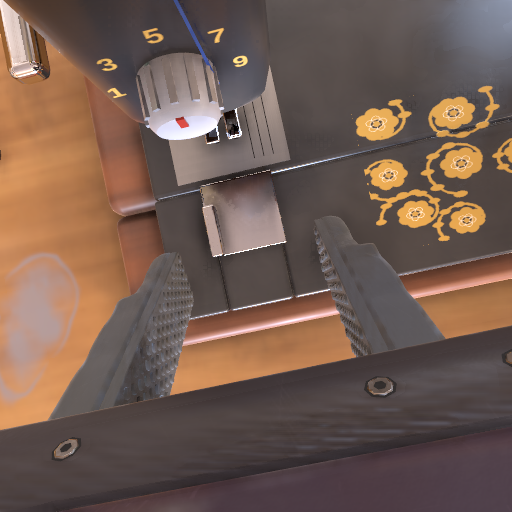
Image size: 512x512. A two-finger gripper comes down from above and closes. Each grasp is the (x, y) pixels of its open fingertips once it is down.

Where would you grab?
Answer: [[187, 237], [242, 225]]

